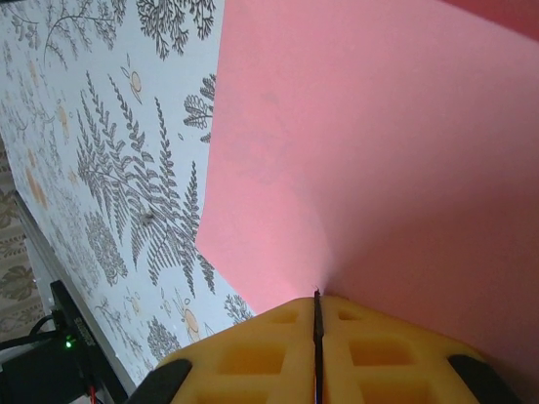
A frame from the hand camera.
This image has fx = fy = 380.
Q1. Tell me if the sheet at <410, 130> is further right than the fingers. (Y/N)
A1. Y

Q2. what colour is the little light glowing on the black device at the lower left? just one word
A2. green

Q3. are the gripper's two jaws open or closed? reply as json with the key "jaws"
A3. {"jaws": "closed"}

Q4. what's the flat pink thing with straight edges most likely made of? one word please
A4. paper

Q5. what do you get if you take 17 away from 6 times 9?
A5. it comes to 37

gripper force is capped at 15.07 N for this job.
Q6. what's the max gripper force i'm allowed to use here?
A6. the gripper force is capped at 15.07 N.

